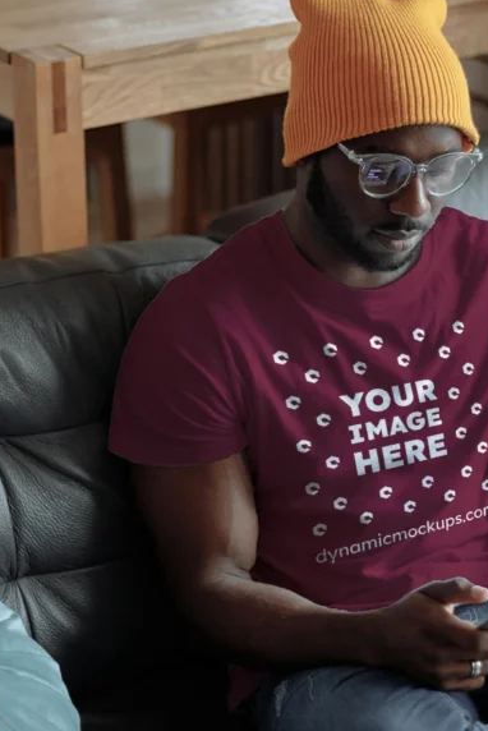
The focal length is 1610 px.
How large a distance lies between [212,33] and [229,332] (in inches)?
30.8

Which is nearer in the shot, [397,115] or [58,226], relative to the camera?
[397,115]

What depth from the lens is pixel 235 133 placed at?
4.13m

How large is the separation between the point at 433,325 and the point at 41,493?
49cm

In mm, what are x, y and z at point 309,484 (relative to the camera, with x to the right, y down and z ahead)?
(73, 132, 1780)

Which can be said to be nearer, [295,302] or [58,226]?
[295,302]

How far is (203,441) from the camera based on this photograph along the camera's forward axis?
68.2 inches

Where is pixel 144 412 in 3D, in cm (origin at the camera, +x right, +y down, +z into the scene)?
(-11, 5, 176)

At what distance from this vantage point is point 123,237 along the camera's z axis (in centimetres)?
351

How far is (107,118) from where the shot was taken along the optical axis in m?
2.33

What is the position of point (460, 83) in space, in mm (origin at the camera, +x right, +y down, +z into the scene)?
(237, -308, 1770)

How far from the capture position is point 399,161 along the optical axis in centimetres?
173

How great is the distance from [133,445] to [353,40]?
500 mm

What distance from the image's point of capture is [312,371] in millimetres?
1783

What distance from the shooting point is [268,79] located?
2.48 m

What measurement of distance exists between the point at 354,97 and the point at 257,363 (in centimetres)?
30

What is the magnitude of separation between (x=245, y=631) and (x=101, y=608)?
236 mm

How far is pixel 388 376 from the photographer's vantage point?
5.95ft

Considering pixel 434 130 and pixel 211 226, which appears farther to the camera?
pixel 211 226

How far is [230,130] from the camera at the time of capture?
4.13 m

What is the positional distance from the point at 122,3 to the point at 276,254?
883mm
